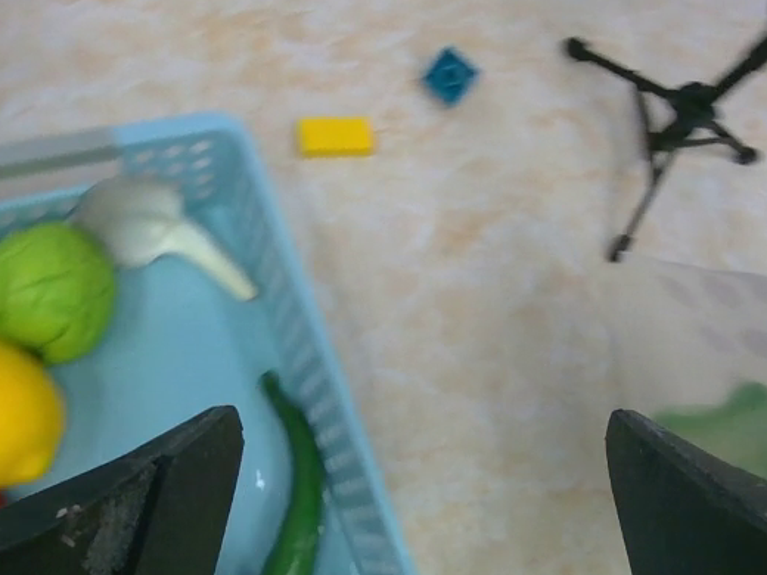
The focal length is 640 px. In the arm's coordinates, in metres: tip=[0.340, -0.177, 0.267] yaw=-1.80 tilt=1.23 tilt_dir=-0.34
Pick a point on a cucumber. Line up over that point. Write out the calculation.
Cucumber: pixel (289, 565)
Where the gripper would land: (296, 509)
Error right in the image ~ -0.001 m
Error up in the image ~ -0.029 m
Image right, in the arm's axes = (cos(yaw), sin(yaw)) = (cos(-1.80), sin(-1.80)) = (-0.227, -0.974)
Image up, in the arm's axes = (-sin(yaw), cos(yaw)) = (0.974, -0.227)
Move = error right * image right + error up * image up = -0.001 * (-0.227, -0.974) + (-0.029) * (0.974, -0.227) = (-0.028, 0.008) m
Target = tip + move = (0.340, -0.177) + (-0.028, 0.008) = (0.312, -0.169) m
Length of the move = sqrt((-0.028)**2 + 0.008**2) = 0.029 m
Lined up to begin with (within 0.02 m)? 0.029 >= 0.02, so no
